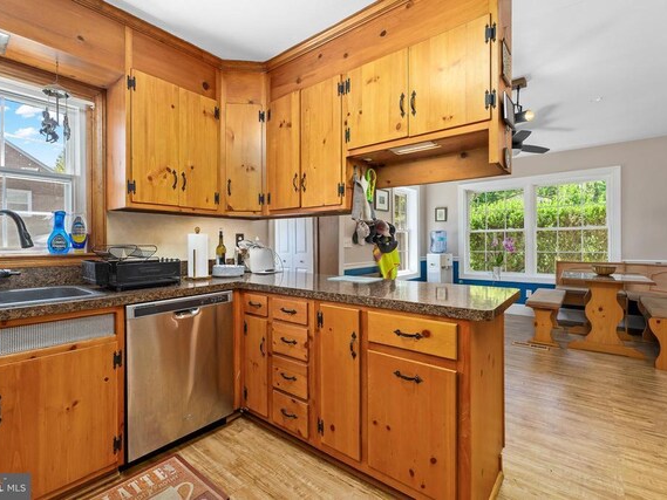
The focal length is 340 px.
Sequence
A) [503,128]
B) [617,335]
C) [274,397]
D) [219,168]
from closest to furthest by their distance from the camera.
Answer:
[503,128] < [274,397] < [219,168] < [617,335]

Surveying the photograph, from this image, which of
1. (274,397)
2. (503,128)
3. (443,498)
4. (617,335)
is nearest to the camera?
(443,498)

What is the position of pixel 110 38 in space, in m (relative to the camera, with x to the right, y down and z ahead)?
(-1.34, -1.28, 2.01)

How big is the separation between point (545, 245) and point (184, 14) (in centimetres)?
578

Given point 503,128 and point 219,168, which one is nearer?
point 503,128

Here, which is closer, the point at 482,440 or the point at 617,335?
the point at 482,440

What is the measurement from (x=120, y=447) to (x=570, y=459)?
2426mm

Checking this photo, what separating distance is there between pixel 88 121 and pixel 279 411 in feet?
7.46

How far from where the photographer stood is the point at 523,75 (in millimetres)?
3063

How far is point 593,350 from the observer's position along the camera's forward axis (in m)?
3.93

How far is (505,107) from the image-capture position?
1.70 meters

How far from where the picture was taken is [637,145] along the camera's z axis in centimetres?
491

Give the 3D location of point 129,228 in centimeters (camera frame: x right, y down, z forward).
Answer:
(-143, -15, 234)

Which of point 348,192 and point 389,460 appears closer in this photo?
point 389,460

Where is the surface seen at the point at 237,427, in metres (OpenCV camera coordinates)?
(-0.63, 1.15, 2.19)

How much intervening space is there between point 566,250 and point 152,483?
6071mm

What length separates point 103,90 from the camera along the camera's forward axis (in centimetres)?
226

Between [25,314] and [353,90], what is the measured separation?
206 cm

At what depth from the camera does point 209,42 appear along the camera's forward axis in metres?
2.41

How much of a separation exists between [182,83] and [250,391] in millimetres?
2175

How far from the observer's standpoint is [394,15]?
2.00 meters

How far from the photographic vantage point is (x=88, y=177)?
7.30ft

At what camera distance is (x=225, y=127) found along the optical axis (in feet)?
8.49
